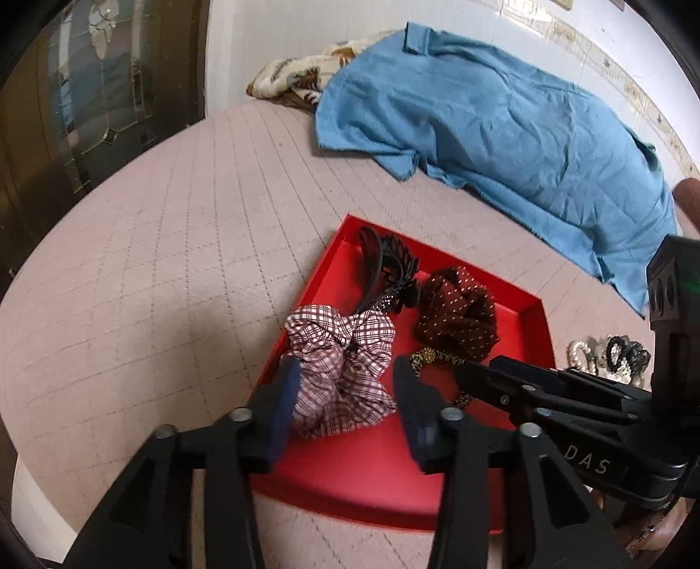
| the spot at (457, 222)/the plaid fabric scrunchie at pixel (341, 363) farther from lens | the spot at (457, 222) |
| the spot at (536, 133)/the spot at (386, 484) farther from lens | the spot at (536, 133) |
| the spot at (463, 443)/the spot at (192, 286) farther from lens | the spot at (192, 286) |
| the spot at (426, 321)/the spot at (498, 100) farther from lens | the spot at (498, 100) |
